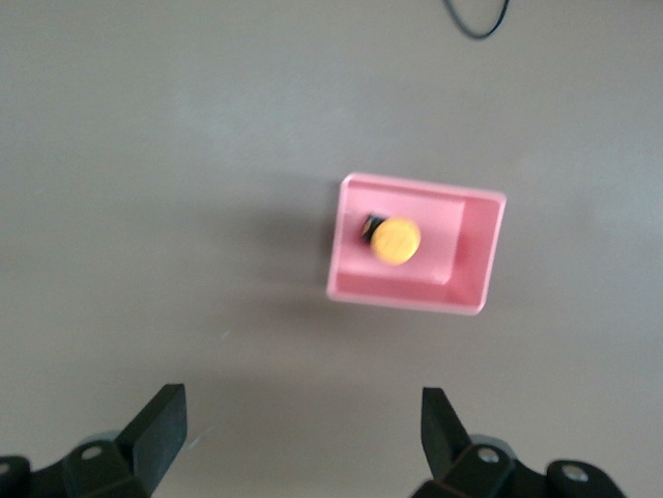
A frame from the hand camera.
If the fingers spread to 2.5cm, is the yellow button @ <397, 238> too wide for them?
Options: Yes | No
Yes
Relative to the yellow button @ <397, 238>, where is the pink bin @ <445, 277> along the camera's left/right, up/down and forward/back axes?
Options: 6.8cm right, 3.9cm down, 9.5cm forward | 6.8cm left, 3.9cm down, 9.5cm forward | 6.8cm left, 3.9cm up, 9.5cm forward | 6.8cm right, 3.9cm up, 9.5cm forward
6.8cm right, 3.9cm down, 9.5cm forward
